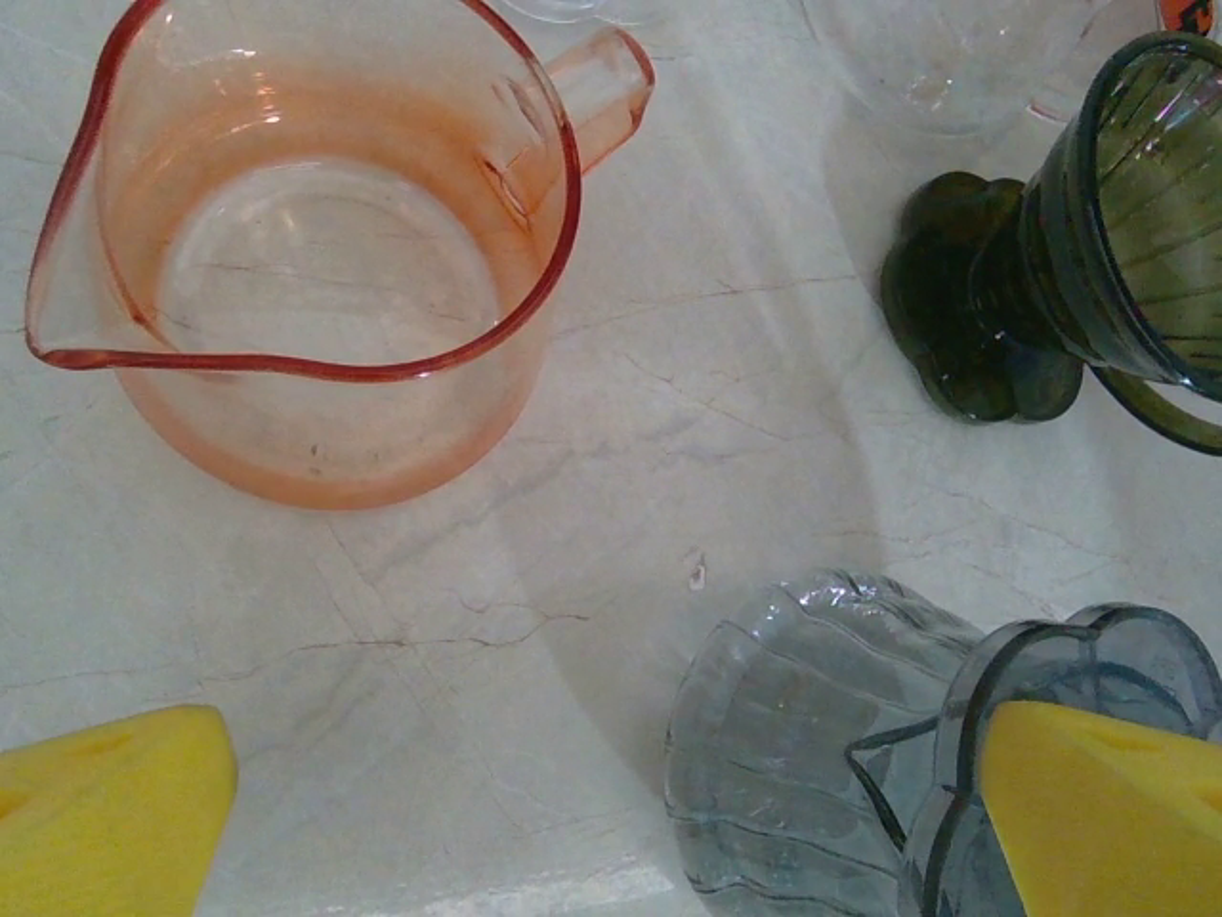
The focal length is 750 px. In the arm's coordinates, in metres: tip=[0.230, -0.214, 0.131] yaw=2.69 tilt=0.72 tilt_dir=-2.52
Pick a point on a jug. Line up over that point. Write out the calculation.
Jug: pixel (308, 237)
Spot straight below the gripper: (434, 663)
Offset right in the image: about -0.037 m
Offset up in the image: about 0.111 m
Image right, in the arm's axes = (cos(yaw), sin(yaw)) = (cos(2.69), sin(2.69)) = (-0.900, 0.436)
Image up, in the arm's axes = (-sin(yaw), cos(yaw)) = (-0.436, -0.900)
Move = offset right * image right + offset up * image up = -0.037 * (-0.900, 0.436) + 0.111 * (-0.436, -0.900) = (-0.015, -0.116) m
New position = tip + move = (0.230, -0.214) + (-0.015, -0.116) = (0.215, -0.330) m
Length of the move = sqrt((-0.015)^2 + (-0.116)^2) = 0.117 m
Lined up before moving (within 0.02 m)? 0.117 >= 0.02, so no
